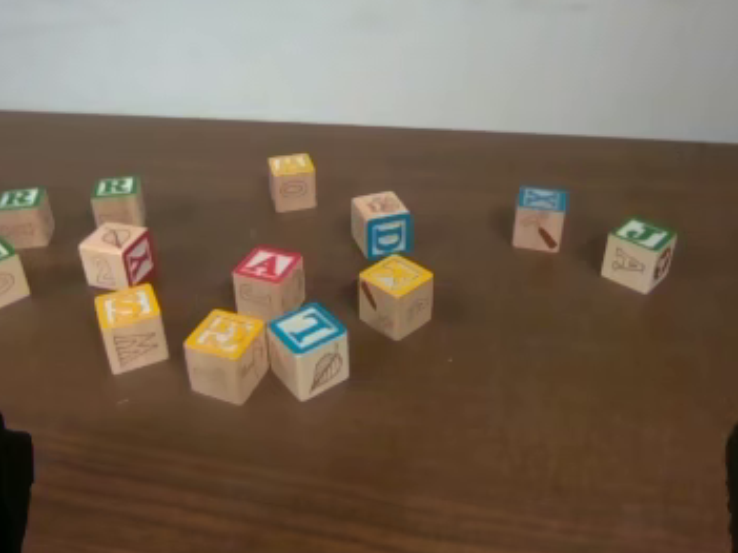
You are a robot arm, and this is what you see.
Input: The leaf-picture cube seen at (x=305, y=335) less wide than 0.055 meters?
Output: Yes.
